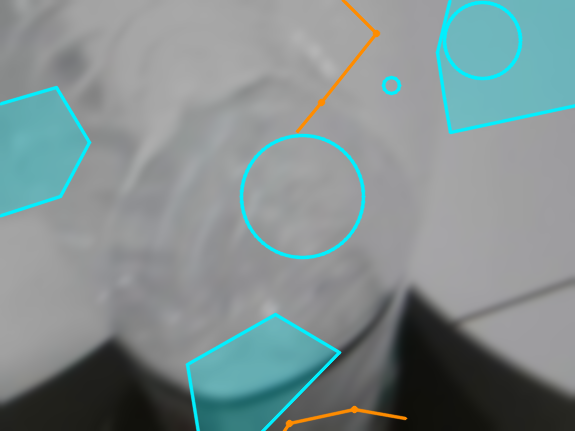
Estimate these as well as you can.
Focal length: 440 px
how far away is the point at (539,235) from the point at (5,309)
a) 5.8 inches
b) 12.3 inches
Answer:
b)
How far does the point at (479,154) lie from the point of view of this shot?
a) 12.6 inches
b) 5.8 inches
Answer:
a)
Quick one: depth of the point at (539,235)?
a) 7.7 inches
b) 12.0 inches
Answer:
b)
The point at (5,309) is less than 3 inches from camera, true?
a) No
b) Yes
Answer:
a)
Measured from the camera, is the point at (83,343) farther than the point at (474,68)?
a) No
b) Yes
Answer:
a)
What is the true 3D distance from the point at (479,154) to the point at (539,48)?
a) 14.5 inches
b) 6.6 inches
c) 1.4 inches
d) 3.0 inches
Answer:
d)
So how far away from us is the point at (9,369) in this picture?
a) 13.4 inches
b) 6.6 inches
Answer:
b)
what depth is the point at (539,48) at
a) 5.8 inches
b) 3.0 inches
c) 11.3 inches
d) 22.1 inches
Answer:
c)
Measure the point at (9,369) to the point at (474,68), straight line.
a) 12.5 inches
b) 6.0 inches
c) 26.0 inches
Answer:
a)
